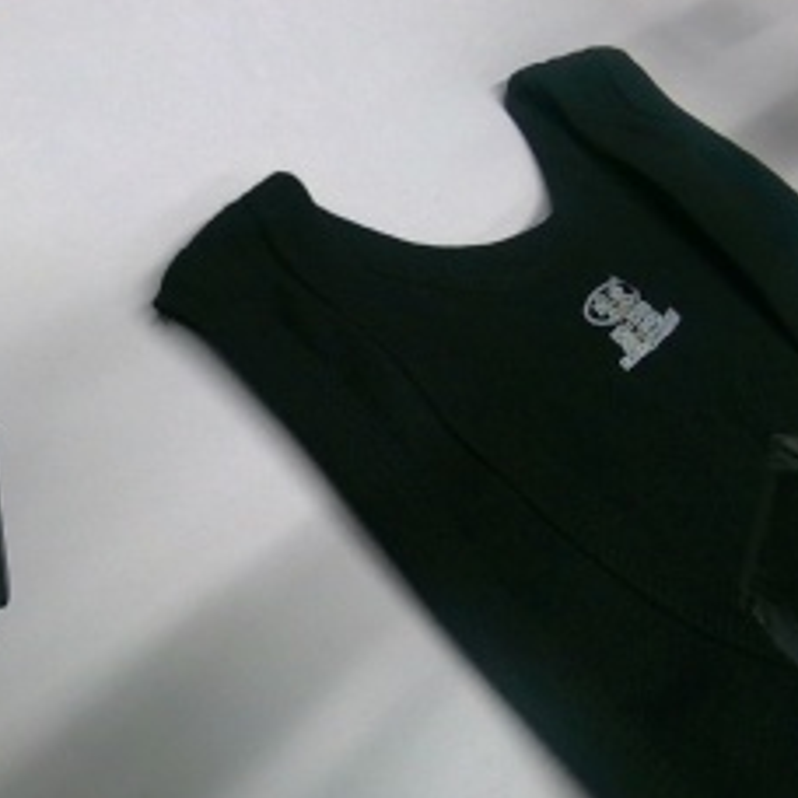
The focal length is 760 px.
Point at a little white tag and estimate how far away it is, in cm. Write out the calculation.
Position in the image: (631, 316)
Edge pixels: (595, 287), (656, 348)
Size in pixels = sqrt((656 - 595)^2 + (348 - 287)^2) = 86 px
Physical size: about 2.4 cm
Depth = focal length * physical size / size in pixels = 760 * 2.4 / 86 = 21.2 cm
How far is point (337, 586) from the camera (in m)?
0.155
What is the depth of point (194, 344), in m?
0.176
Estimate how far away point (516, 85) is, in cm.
25.9
